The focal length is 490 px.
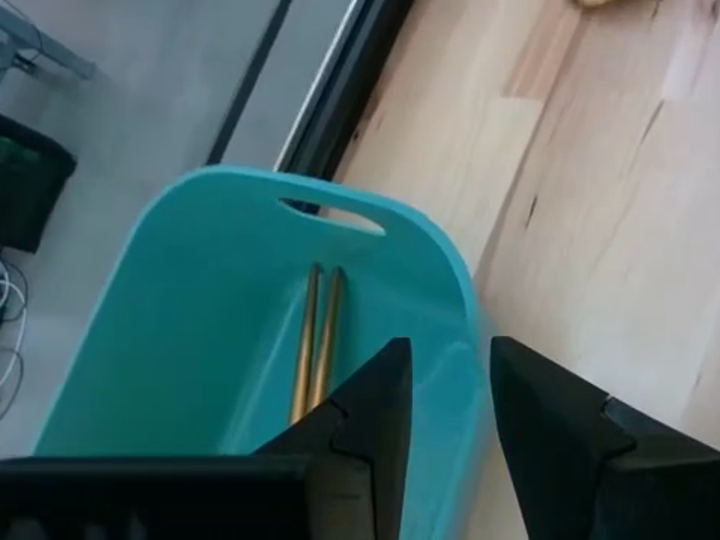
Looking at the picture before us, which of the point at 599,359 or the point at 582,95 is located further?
the point at 582,95

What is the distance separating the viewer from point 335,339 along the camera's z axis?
0.732 ft

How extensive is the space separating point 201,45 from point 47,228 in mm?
1046

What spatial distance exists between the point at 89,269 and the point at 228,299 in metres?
2.01

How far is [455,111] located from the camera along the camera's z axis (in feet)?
0.76

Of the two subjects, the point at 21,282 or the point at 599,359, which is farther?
the point at 21,282

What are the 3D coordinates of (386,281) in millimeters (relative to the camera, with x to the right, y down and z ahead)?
(12, 5, 211)

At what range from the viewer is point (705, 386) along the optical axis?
0.481 ft

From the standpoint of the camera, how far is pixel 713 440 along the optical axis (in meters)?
0.14

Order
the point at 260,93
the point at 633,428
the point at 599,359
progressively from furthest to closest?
the point at 260,93 → the point at 599,359 → the point at 633,428

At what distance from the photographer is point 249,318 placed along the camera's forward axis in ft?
0.77

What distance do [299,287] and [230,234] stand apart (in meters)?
0.04

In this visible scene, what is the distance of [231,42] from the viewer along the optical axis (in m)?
1.91

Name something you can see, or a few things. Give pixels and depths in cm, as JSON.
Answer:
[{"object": "teal bin", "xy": [192, 330], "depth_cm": 21.8}]

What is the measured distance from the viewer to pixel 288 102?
1.64 metres

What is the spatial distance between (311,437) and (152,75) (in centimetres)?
242.6

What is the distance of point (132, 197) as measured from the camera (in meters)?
1.97

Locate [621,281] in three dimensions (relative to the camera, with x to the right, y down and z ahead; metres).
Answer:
(0.096, 0.004, 0.170)
